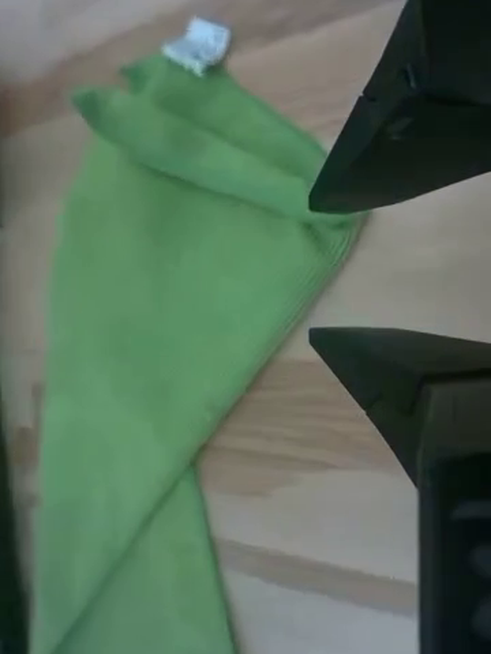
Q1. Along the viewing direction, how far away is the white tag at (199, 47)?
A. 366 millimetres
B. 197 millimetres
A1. B

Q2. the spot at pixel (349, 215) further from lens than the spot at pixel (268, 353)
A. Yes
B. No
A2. B

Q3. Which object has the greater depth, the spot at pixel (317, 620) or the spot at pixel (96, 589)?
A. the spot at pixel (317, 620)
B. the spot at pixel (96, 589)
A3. B

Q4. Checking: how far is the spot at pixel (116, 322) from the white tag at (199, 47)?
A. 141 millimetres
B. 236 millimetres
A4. A

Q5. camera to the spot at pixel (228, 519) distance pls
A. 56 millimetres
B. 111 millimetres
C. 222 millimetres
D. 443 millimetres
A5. C

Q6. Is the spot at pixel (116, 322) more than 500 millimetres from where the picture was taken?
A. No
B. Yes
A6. A

